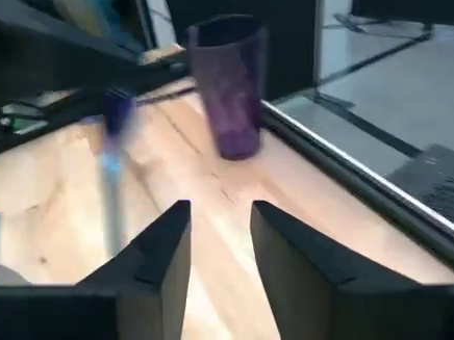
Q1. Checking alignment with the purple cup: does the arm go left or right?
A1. That's right.

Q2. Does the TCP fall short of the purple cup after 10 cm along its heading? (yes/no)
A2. Yes

